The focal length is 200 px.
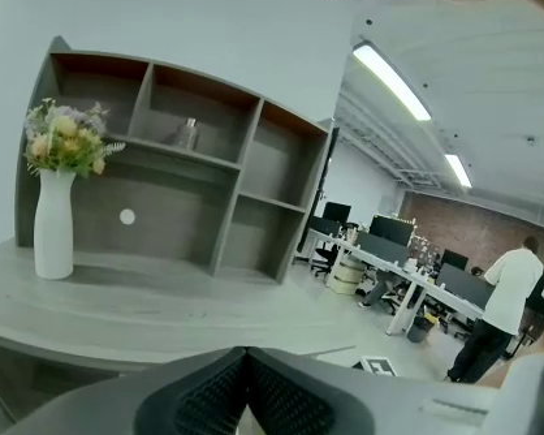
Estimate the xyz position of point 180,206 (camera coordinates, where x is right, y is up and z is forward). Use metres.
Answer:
(-0.297, 0.043, 0.603)

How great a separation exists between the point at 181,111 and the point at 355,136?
3864mm

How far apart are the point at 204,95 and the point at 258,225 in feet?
1.578

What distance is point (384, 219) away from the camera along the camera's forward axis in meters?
2.483

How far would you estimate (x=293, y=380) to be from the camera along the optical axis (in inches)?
2.47

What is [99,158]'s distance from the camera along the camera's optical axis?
33.9 cm

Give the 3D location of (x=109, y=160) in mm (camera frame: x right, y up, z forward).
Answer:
(-478, 192, 479)

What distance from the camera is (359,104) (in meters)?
2.610

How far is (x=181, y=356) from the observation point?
0.790 feet

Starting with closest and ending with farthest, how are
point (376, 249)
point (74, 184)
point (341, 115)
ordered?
point (74, 184), point (376, 249), point (341, 115)

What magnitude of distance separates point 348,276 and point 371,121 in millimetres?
2435

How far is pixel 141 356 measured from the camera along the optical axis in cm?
20.7

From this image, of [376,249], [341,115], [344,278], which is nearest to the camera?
[376,249]

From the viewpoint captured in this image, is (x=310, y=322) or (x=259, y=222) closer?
(x=310, y=322)

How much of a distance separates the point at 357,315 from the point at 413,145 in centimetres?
308.4

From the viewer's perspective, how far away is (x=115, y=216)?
20.18 inches

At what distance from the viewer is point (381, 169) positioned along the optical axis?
14.401 feet

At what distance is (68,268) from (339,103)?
3296 millimetres

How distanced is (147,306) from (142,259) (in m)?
0.254

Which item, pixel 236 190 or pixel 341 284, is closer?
pixel 236 190

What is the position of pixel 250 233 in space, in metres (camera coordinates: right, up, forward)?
(-0.080, -0.060, 0.733)

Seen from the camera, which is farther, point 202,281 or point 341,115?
point 341,115

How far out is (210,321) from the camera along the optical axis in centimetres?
35.6
